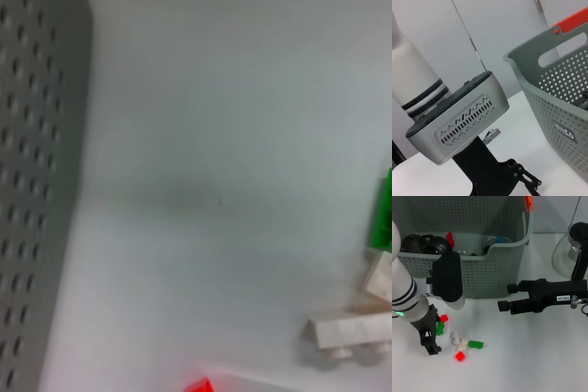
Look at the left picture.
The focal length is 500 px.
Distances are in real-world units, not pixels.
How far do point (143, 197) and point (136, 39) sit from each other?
68 millimetres

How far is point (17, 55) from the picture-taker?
0.144m

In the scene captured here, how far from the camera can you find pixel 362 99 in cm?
19.8

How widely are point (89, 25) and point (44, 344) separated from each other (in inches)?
4.96

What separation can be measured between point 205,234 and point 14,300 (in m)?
0.075

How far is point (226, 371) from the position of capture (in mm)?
190

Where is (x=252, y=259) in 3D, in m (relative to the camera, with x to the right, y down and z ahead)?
(0.022, 0.025, 0.195)

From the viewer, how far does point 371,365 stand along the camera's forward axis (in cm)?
18.4

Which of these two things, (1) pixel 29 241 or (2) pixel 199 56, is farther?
(2) pixel 199 56

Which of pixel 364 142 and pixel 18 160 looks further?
pixel 364 142

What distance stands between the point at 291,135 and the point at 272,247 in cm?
4.5

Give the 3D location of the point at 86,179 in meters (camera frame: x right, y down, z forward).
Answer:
(-0.045, -0.007, 0.206)

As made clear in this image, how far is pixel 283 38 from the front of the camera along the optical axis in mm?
206

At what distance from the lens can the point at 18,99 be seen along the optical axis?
0.147 metres

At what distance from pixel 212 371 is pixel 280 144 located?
9.3 centimetres

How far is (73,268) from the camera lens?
0.661ft

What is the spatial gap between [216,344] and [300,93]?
0.105 meters

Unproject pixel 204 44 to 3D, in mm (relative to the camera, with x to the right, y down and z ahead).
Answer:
(4, -64, 210)

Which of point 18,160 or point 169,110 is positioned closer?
point 18,160

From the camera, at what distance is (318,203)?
0.639 ft

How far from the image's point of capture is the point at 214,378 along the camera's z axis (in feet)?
0.624
